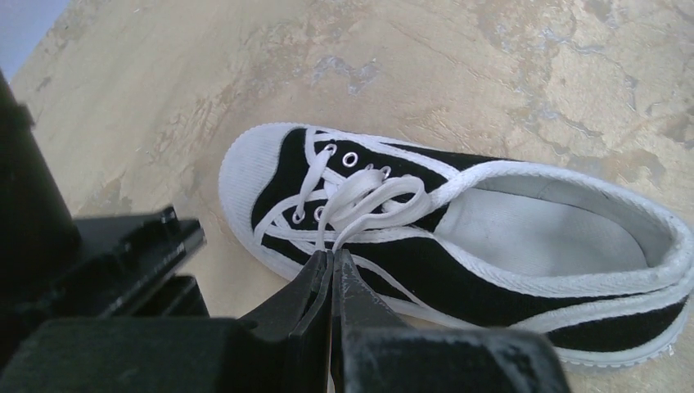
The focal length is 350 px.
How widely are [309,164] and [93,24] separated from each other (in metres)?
0.418

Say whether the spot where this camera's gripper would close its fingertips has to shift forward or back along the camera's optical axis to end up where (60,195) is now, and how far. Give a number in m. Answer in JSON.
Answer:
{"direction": "back", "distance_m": 0.055}

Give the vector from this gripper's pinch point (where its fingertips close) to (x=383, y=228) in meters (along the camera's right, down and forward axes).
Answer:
(0.021, -0.012, 0.006)

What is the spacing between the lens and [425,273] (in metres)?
0.144

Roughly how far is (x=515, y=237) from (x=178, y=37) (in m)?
0.376

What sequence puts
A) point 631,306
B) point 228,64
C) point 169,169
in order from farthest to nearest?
point 228,64, point 169,169, point 631,306

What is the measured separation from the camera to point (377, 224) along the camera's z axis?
15.3cm

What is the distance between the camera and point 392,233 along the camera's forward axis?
0.495ft

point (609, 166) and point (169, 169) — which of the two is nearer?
point (609, 166)

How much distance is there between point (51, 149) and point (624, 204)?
46.4 cm

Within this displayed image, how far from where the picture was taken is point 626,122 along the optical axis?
0.670 feet

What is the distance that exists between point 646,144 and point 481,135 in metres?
0.089

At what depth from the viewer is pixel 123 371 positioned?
0.030 metres

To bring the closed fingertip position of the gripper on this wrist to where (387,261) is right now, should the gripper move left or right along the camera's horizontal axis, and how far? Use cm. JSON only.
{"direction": "right", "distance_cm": 2.3}

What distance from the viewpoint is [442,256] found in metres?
0.138

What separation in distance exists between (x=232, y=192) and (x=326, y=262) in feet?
0.367

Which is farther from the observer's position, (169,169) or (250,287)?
(169,169)

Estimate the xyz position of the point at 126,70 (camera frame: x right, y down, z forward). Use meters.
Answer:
(-0.238, -0.136, 0.366)

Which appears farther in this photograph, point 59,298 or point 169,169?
point 169,169

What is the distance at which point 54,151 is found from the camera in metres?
0.348

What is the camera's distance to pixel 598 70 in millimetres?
221

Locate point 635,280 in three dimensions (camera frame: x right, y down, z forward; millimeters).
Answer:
(84, 24, 103)

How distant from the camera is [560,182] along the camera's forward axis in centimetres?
13.3

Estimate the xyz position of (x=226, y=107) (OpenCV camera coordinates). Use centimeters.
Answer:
(-10.9, -7.9, 30.2)

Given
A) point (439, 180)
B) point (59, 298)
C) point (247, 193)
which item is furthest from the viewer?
point (247, 193)

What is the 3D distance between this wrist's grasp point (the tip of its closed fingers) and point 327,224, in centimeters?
2.6

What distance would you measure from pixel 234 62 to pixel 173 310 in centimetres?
28.1
